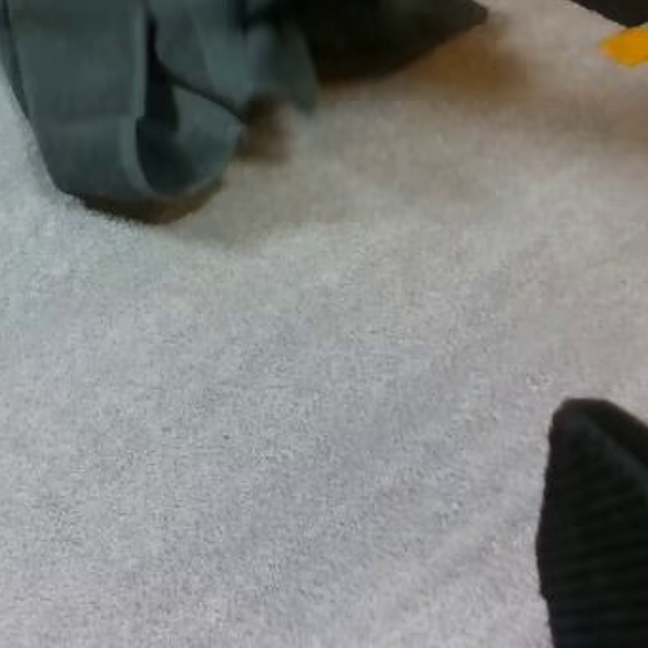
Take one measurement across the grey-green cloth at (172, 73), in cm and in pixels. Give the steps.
Actual span ≈ 17.4 cm
Edge pixels: (14, 90), (311, 59)
Span in pixels = sqrt((311 - 14)^2 + (90 - 59)^2) = 299 px
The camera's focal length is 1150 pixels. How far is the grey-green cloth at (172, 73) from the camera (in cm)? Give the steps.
Distance = focal length * actual span / span in pixels = 1150 * 17.4 / 299 = 66.9 cm
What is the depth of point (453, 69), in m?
0.704
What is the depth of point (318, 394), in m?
0.519
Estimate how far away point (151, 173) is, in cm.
59.2
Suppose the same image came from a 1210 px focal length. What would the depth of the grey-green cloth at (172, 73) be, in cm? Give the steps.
Distance = focal length * actual span / span in pixels = 1210 * 17.4 / 299 = 70.4 cm
